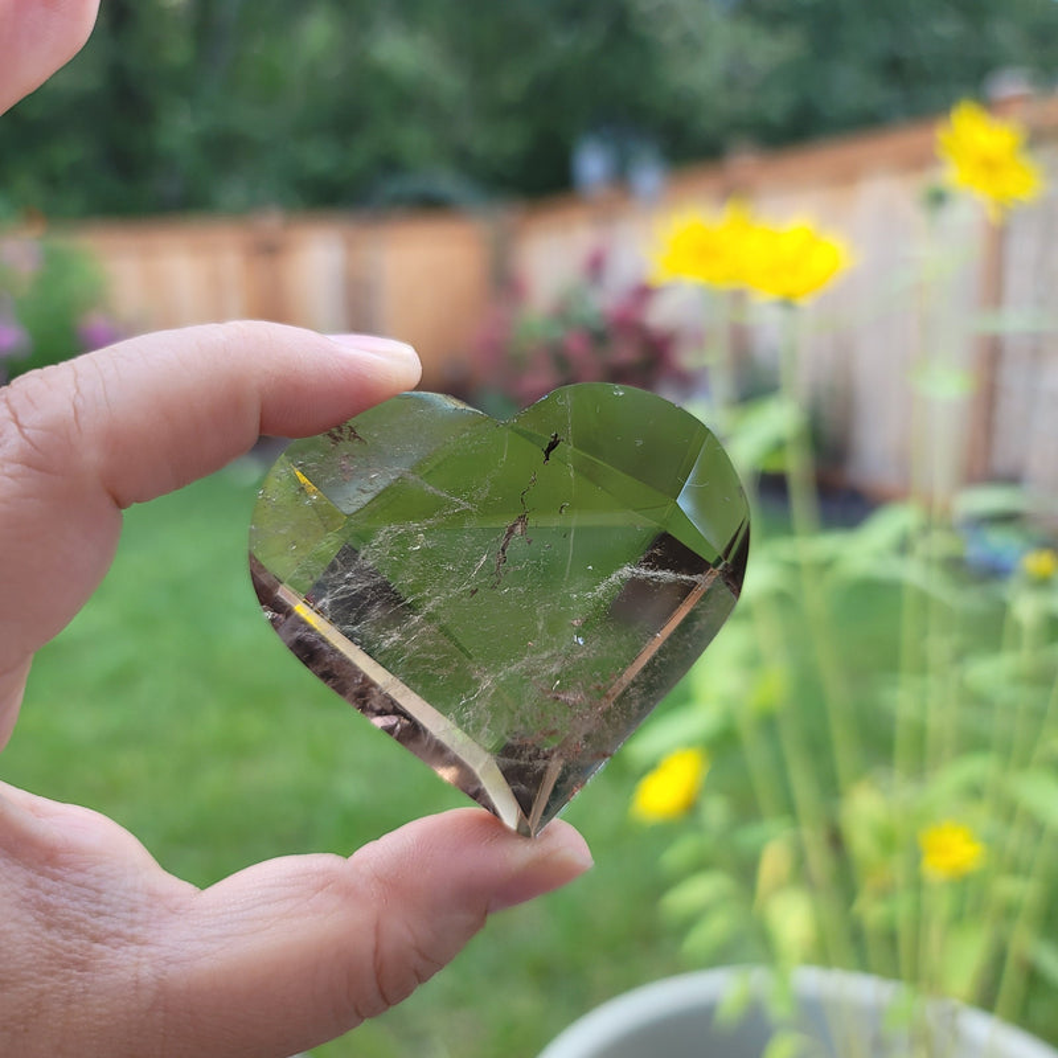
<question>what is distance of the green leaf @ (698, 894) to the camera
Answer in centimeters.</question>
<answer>81.1 centimetres.</answer>
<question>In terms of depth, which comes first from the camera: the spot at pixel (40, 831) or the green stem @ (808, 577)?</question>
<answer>The spot at pixel (40, 831).</answer>
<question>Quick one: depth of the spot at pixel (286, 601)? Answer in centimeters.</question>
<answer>52.4 centimetres.</answer>
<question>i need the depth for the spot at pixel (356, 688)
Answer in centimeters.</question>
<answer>52.8 centimetres.</answer>
